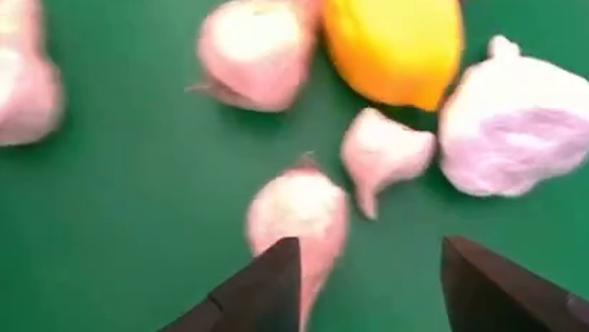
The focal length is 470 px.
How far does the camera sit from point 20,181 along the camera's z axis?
18.9 cm

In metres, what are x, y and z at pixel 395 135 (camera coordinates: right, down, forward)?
(0.038, -0.011, 0.173)

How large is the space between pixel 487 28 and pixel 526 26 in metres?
0.023

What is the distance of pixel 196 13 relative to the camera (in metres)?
0.215

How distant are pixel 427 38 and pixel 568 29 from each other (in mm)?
110

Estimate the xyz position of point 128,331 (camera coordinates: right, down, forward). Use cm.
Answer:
(-6.3, 6.3, 17.9)

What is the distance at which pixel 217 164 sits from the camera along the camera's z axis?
0.198 metres

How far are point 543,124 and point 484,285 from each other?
108 millimetres

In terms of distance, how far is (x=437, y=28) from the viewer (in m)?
0.183

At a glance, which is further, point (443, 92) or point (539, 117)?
point (443, 92)

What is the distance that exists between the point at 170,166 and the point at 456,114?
115 mm

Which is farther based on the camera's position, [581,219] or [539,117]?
[581,219]

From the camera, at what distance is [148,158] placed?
0.195 m

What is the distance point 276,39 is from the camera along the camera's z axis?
17.1cm

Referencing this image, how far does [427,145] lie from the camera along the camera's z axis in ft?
0.574

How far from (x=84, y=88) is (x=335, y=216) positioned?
0.120 metres

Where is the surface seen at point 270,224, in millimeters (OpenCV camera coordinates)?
(-8, 20, 157)

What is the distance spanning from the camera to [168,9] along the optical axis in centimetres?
21.3

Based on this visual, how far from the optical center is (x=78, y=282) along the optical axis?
18.2 cm
